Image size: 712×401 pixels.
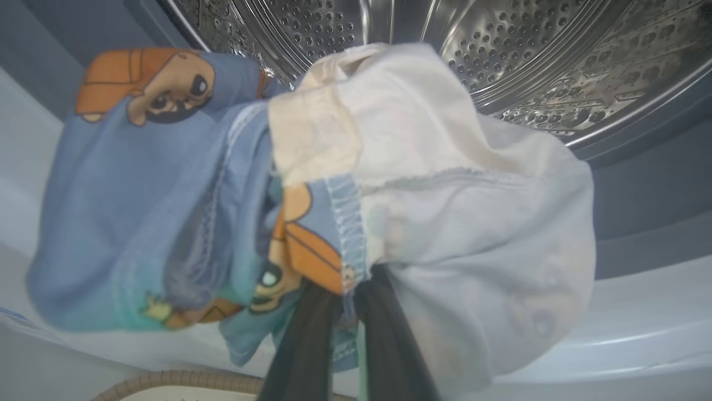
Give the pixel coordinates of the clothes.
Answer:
(423, 184)

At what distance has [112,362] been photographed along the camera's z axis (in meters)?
0.203

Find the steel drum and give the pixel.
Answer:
[500, 50]
